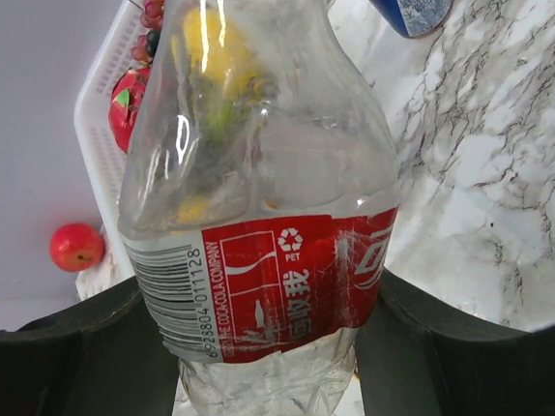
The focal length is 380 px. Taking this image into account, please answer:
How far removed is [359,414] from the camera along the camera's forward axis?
0.311 meters

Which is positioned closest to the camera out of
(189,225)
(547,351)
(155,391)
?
(547,351)

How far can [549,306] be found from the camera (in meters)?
0.236

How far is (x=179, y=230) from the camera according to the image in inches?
2.60

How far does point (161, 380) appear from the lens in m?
0.110

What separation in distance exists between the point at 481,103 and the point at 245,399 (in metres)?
0.279

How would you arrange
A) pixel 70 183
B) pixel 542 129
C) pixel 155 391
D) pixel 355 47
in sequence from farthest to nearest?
pixel 70 183, pixel 355 47, pixel 542 129, pixel 155 391

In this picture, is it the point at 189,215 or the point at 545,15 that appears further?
the point at 545,15

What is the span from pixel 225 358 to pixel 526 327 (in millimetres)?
246

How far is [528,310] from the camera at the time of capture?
243 mm

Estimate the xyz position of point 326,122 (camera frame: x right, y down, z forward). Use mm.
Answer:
(10, -17, 74)

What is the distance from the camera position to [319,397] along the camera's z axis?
4.02 inches

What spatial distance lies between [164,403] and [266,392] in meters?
0.040

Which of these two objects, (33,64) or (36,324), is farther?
(33,64)

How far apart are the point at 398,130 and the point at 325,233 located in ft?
0.911

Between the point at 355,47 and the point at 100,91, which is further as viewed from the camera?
the point at 100,91

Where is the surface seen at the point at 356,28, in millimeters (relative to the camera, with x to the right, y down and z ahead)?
(77, -176, 366)

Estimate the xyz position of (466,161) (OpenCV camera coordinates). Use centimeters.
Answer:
(14.3, -3.6, 28.1)

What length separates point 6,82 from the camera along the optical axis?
0.470m

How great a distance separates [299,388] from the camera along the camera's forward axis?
0.093 meters

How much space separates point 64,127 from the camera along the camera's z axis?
21.33 inches

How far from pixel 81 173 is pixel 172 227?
1.998 ft

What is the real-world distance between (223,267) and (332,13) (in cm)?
39.0
